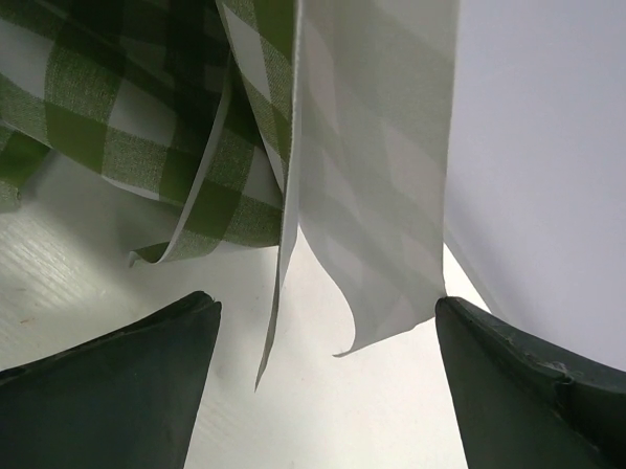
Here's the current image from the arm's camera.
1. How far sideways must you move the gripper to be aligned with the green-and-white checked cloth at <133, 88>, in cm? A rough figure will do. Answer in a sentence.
The left-right offset of the green-and-white checked cloth at <133, 88> with respect to the end effector is 8 centimeters left.
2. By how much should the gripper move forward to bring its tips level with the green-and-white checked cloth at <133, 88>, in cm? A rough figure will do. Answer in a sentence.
The remaining forward travel before the fingers are even with the green-and-white checked cloth at <133, 88> is 9 centimeters.
